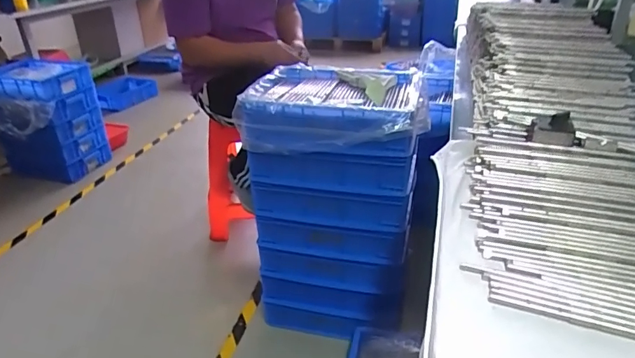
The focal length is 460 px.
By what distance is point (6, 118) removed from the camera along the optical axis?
6.927 ft

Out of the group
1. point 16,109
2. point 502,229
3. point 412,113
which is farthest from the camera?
point 16,109

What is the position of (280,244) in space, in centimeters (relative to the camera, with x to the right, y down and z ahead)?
(-9.8, 17.5, 123.7)

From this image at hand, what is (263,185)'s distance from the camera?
1187 millimetres

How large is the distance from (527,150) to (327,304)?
79.2 cm

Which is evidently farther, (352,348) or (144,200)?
(144,200)

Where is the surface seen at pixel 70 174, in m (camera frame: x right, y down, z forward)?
(-1.234, -0.021, 2.303)

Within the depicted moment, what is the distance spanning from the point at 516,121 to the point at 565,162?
0.120 m

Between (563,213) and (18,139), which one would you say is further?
(18,139)

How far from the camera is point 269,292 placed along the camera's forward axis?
134.6 cm

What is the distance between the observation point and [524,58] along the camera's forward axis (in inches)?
33.68

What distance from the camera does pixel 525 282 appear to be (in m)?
0.476

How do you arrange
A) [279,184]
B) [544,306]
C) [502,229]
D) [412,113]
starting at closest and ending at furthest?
[544,306], [502,229], [412,113], [279,184]

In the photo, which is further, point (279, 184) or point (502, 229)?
point (279, 184)

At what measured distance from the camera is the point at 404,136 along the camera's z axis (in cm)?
98.8

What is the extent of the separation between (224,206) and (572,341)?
1.490m

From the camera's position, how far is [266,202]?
3.947 ft

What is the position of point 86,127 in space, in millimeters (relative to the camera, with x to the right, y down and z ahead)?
(-1156, -260, 2307)

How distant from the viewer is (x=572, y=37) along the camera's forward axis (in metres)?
0.883

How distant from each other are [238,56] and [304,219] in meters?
0.625

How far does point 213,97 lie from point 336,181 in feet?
2.104

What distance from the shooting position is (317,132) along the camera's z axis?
103.0 cm

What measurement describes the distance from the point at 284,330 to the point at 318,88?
718mm
